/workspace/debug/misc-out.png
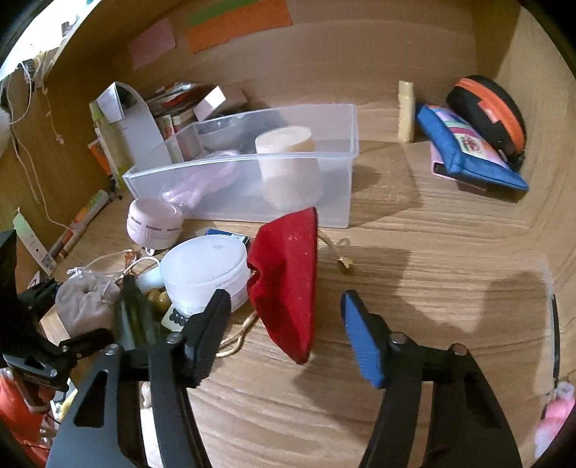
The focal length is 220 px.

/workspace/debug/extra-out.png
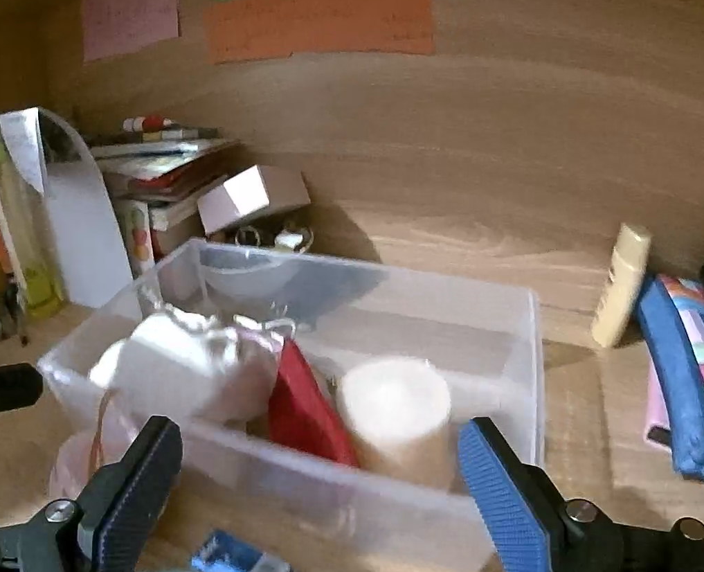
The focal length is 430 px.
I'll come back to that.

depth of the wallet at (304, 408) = 18.3 cm
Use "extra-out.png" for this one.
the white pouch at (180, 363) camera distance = 19.0 cm
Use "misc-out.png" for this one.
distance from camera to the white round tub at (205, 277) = 13.2 cm
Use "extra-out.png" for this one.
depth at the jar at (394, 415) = 17.7 cm
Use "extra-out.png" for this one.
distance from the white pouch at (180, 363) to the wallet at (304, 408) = 6.4 cm
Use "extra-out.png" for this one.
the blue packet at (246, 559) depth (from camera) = 17.2 cm
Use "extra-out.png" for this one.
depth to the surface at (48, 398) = 27.0 cm
